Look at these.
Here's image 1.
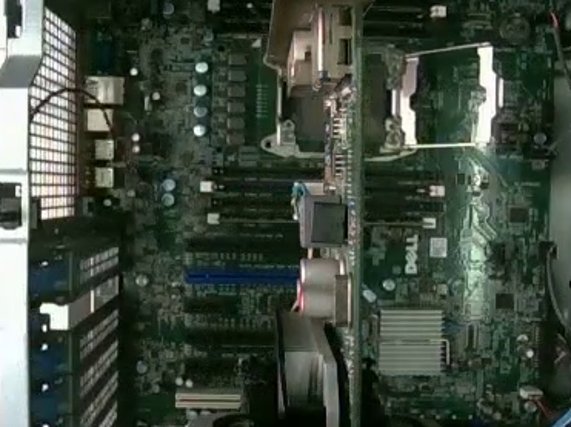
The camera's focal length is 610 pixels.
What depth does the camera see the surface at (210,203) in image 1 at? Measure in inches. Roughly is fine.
about 15 inches

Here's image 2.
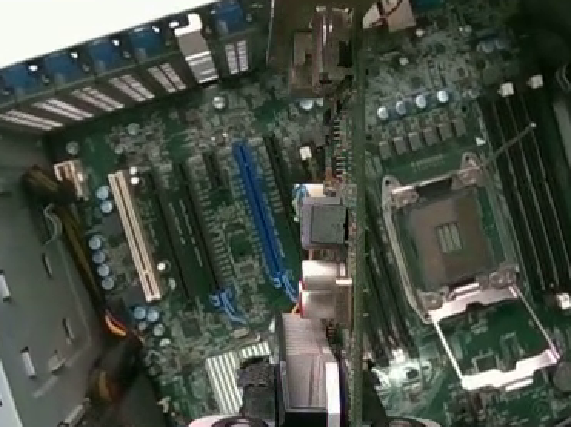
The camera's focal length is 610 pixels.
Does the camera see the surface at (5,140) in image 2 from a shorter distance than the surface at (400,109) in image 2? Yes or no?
yes

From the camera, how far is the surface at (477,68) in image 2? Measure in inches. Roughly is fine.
about 16 inches

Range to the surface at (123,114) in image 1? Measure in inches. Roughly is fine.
about 15 inches

